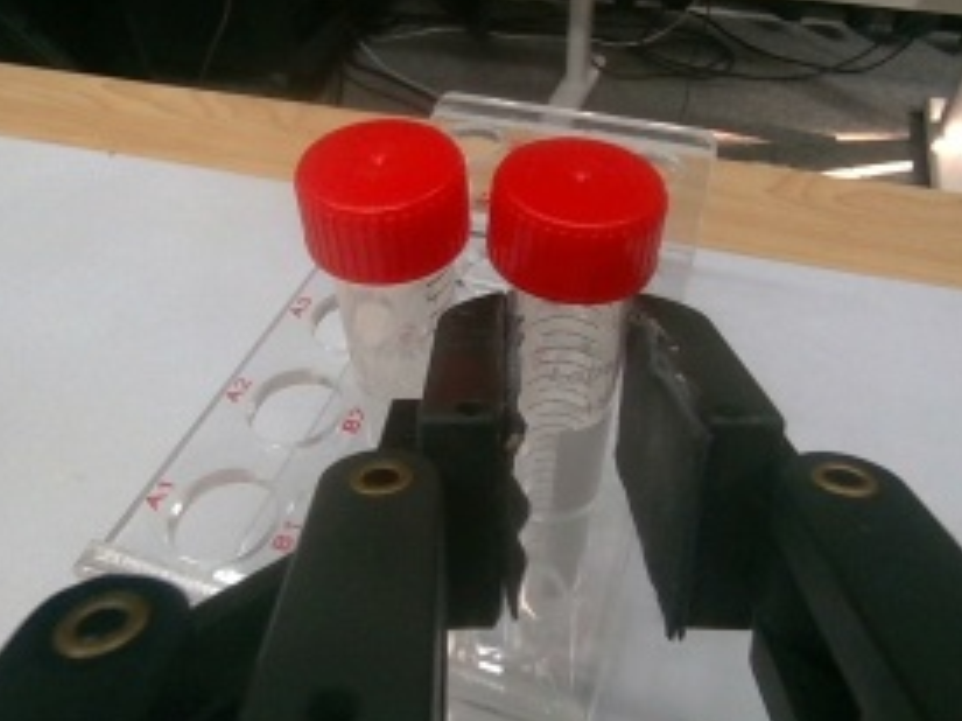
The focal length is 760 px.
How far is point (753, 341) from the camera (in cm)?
24.6
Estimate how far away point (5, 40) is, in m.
1.367
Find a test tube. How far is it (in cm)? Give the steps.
Location: (383, 173)
Opposite edges: (381, 120), (381, 397)
Apparent size = 397 − 120 = 277 px
Actual size ≈ 3.5 cm
Distance = focal length × actual size / apparent size = 760 × 3.5 / 277 = 9.6 cm
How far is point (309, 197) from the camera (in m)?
0.089
